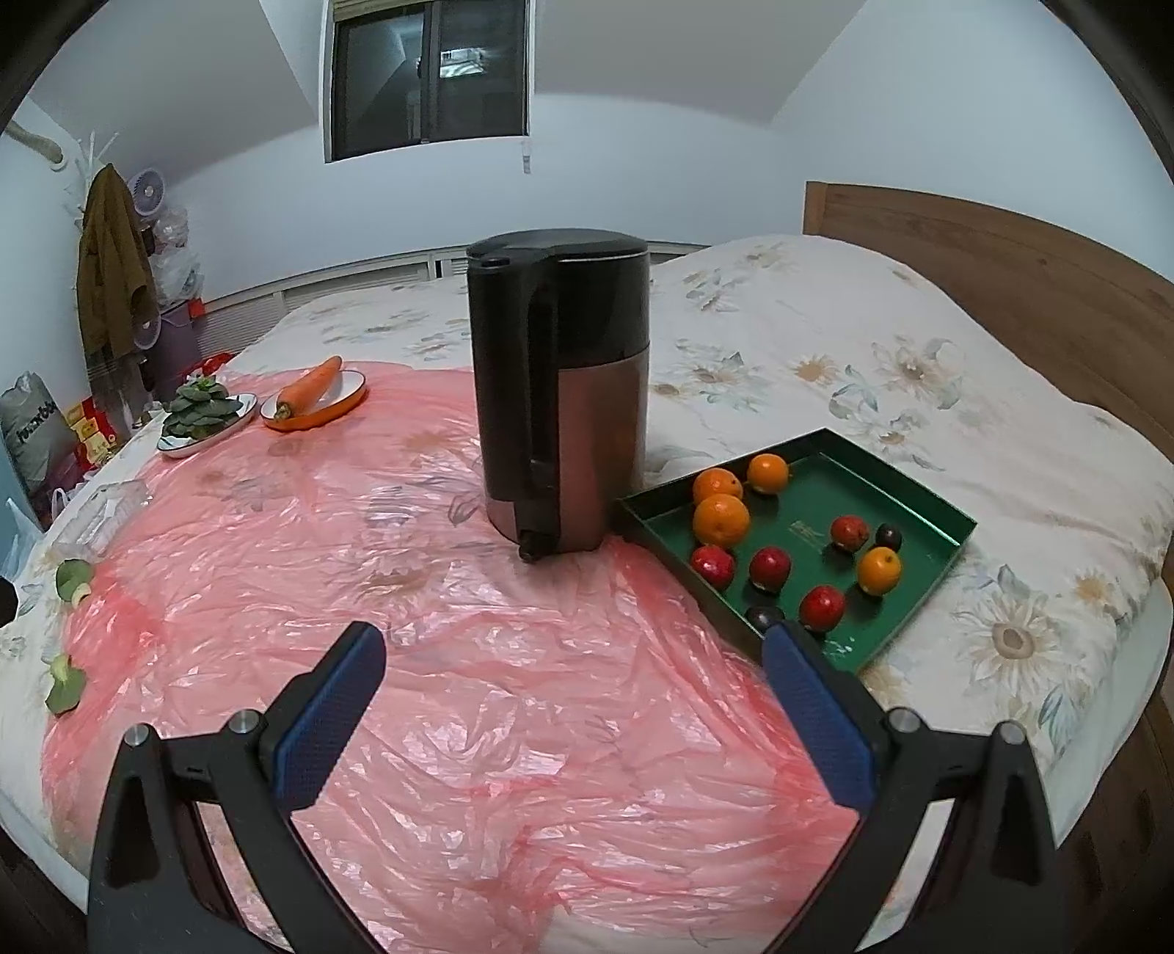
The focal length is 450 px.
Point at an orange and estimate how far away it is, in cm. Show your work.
Location: (719, 518)
Opposite edges: (693, 514), (749, 525)
Apparent size = sqrt((749 - 693)^2 + (525 - 514)^2) = 57 px
True size: about 4.5 cm
Distance = focal length * true size / apparent size = 450 * 4.5 / 57 = 35.5 cm
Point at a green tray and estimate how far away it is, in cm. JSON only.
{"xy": [837, 478], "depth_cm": 43.6}
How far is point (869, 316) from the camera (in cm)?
67.5
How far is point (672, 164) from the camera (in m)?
1.645
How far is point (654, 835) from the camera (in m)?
0.156
